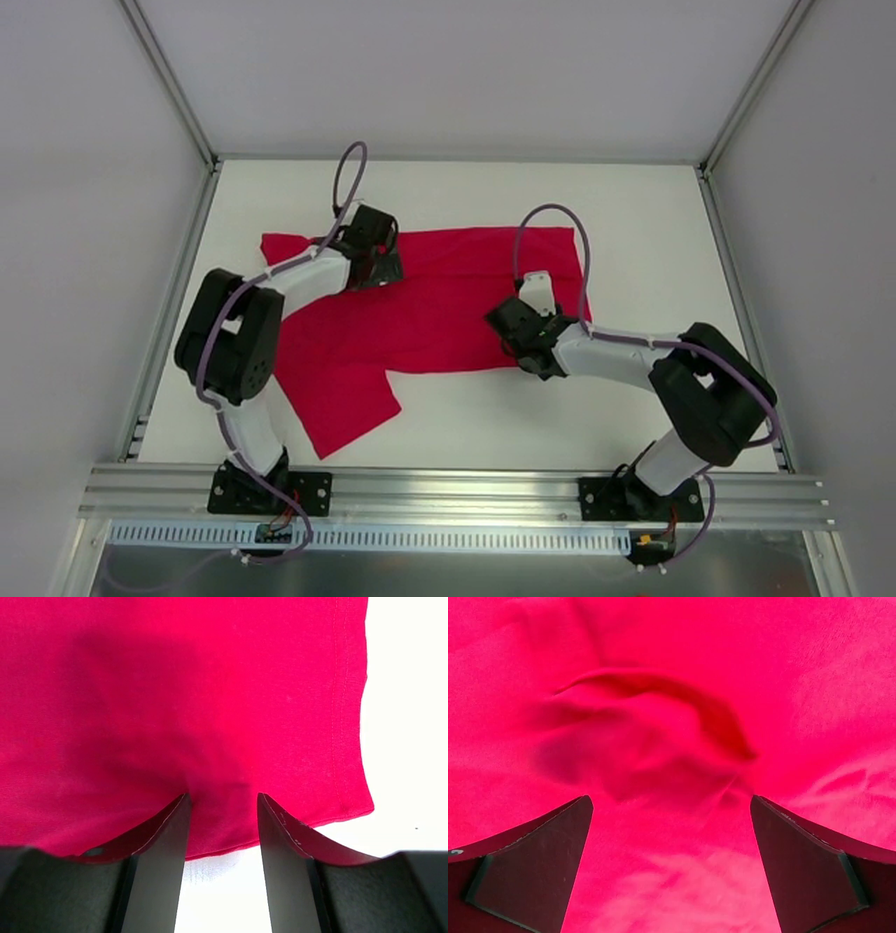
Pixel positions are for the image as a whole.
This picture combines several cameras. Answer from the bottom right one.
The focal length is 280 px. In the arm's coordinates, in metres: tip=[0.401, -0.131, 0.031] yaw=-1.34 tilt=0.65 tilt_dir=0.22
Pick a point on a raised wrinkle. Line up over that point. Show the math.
Raised wrinkle: pixel (659, 730)
Going straight down, the gripper lands at: (670, 791)
Gap right in the image ≈ -0.007 m
Gap up in the image ≈ 0.037 m
Image right, in the arm's axes = (cos(yaw), sin(yaw)) = (cos(-1.34), sin(-1.34)) = (0.229, -0.973)
Image up, in the arm's axes = (-sin(yaw), cos(yaw)) = (0.973, 0.229)
Move = gap right · image right + gap up · image up = -0.007 · (0.229, -0.973) + 0.037 · (0.973, 0.229) = (0.034, 0.015) m
Target = tip + move = (0.401, -0.131) + (0.034, 0.015) = (0.435, -0.116) m
Distance to move = √(0.034² + 0.015²) = 0.037 m
Lined up already (within 0.02 m)? 0.037 ≥ 0.02, so no
